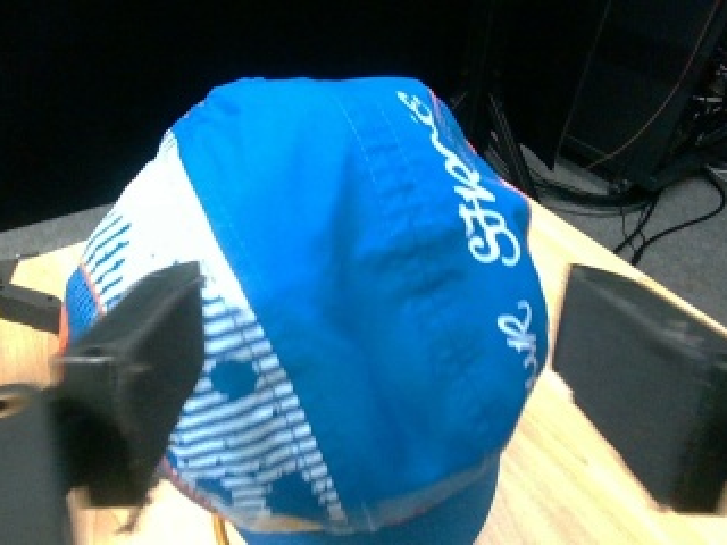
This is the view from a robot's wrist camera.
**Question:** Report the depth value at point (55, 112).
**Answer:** 1045 mm

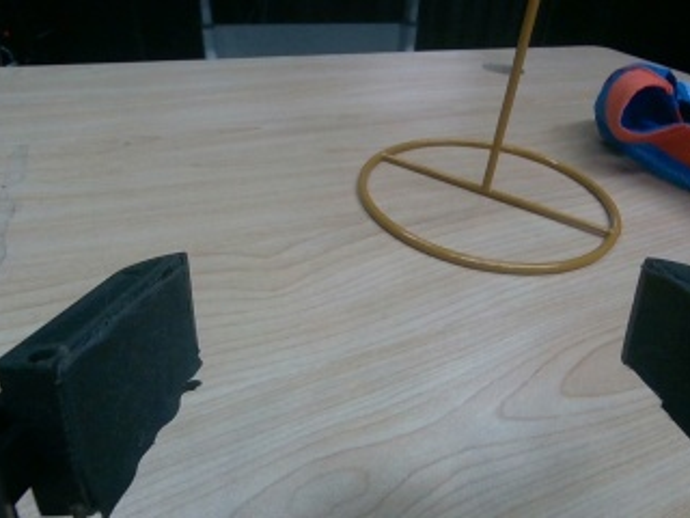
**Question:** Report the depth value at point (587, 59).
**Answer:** 608 mm

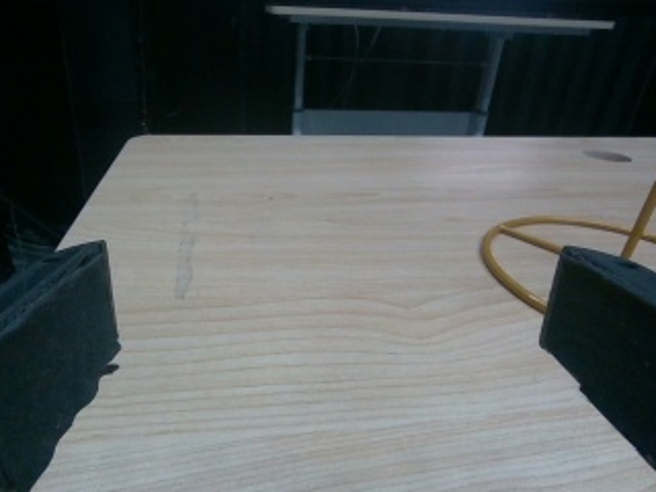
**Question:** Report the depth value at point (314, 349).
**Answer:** 207 mm

